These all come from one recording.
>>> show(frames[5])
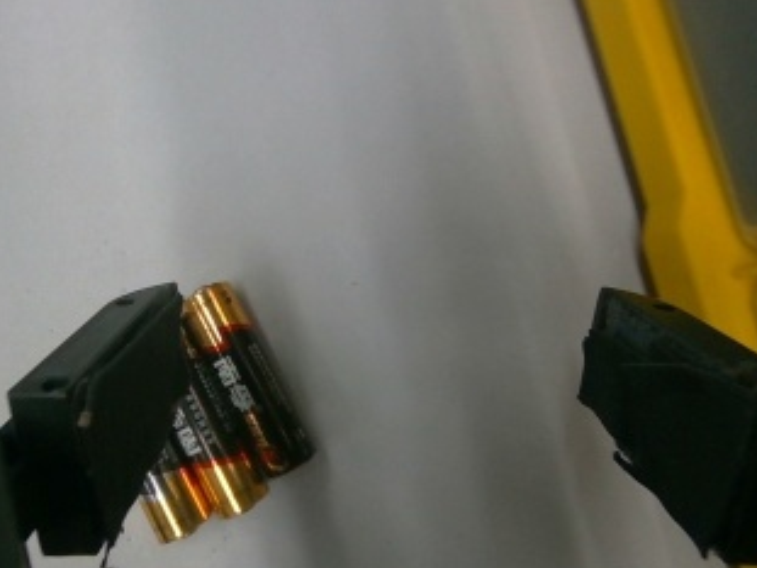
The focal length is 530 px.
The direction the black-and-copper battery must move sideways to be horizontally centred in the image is right.
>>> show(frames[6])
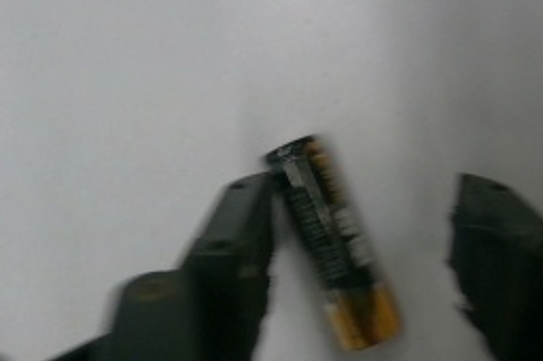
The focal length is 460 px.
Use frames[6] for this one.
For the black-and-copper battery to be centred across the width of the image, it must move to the left.
